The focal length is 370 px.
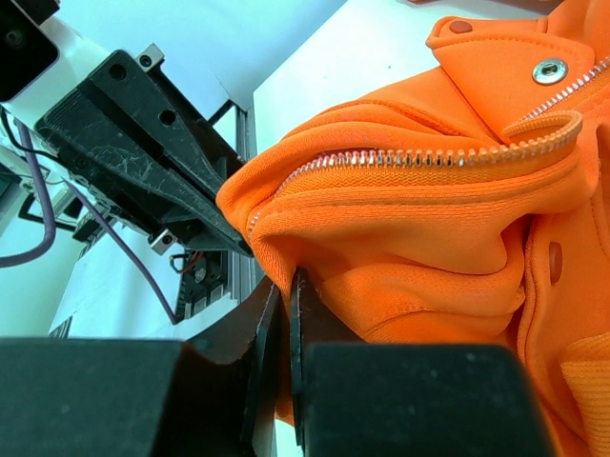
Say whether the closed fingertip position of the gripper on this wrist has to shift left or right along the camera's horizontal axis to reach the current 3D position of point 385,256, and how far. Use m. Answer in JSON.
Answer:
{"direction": "right", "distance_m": 0.032}

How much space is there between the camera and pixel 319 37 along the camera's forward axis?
59.1 centimetres

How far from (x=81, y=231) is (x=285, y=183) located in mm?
1068

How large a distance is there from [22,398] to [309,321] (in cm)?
6.4

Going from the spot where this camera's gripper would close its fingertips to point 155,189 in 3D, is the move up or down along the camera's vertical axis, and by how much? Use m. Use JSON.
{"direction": "up", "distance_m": 0.037}

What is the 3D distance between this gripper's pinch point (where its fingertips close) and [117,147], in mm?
103

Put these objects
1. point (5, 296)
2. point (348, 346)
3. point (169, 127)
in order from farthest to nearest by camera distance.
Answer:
1. point (5, 296)
2. point (169, 127)
3. point (348, 346)

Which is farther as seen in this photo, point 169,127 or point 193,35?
point 193,35

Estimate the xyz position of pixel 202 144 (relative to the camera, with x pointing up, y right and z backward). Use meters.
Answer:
(0.044, -0.051, -0.184)

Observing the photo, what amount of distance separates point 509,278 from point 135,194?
0.172 metres

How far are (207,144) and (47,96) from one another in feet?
0.263

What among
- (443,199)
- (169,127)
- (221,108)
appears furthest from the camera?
(221,108)

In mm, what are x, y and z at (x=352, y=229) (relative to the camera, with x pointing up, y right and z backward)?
(1, 14, -110)

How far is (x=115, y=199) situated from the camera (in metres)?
0.202

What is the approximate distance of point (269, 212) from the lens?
0.118 metres

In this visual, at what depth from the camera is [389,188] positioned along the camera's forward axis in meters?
0.103

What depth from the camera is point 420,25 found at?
1.349ft

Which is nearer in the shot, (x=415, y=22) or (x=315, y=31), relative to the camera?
(x=415, y=22)

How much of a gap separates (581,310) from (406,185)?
0.087m

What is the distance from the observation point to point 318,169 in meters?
0.113

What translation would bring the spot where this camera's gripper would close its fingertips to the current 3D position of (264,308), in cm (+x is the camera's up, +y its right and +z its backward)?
(-0.3, -0.4, 5.3)

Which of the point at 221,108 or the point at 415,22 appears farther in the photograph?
the point at 221,108

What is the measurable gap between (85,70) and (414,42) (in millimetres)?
343

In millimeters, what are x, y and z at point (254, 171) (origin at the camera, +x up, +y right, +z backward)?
(21, -17, -127)

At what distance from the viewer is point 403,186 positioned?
0.103 m

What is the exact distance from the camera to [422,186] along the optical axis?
0.333 feet

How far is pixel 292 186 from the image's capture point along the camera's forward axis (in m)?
0.118
